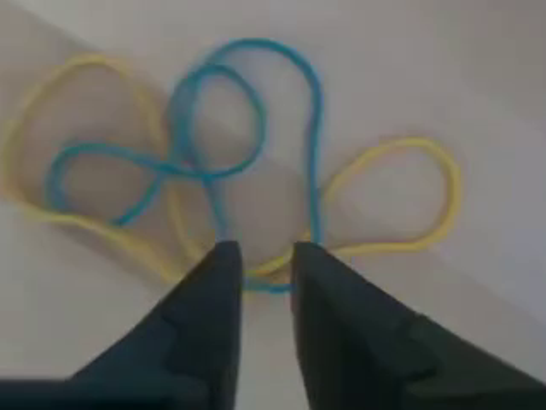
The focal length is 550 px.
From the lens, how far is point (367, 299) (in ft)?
0.279

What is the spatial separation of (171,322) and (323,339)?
0.029 meters

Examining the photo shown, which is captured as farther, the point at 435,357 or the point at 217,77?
the point at 217,77

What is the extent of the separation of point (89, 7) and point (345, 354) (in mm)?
111

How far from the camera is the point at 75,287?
152 mm

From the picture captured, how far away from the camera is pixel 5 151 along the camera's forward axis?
14.2 centimetres

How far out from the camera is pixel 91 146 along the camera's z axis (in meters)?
0.144

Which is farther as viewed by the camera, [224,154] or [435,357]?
[224,154]

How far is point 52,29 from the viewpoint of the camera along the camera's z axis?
0.140 metres

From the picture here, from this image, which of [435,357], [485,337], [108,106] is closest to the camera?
[435,357]

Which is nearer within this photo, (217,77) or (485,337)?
(217,77)

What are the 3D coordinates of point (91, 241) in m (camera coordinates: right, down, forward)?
(-0.051, 0.010, 0.151)

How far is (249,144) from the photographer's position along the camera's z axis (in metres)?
0.153

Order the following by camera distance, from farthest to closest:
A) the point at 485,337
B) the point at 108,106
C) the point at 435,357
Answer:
the point at 485,337 → the point at 108,106 → the point at 435,357

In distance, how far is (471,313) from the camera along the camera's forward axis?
0.560ft

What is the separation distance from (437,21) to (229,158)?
0.068 m

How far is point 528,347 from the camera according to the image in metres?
0.175

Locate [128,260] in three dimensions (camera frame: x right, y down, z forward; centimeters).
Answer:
(-4.1, 1.6, 15.3)

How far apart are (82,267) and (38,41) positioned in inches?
2.46

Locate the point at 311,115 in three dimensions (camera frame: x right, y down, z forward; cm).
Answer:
(1.0, -2.5, 15.4)

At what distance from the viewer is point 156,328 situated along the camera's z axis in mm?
70

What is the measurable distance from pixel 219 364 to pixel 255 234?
93 mm
